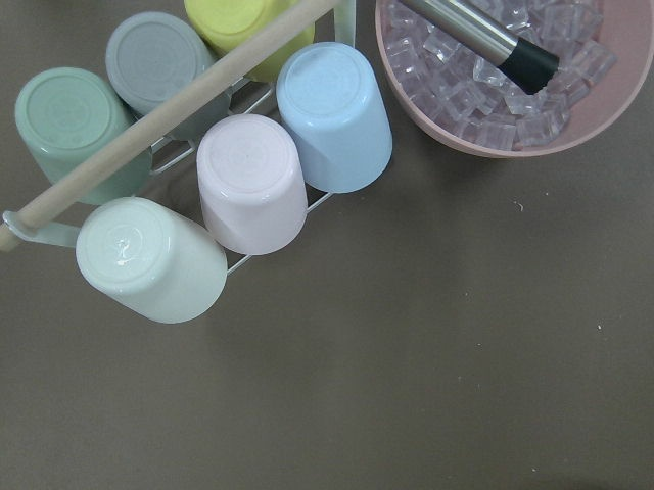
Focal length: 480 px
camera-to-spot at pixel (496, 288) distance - 41.5 cm
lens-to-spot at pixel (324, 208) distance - 42.0 cm
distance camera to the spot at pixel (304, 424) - 41.0 cm
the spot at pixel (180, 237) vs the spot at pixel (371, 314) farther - the spot at pixel (371, 314)
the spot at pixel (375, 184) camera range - 42.1 cm
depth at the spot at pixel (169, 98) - 28.6 cm
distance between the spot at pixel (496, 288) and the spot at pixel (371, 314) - 11.1 cm
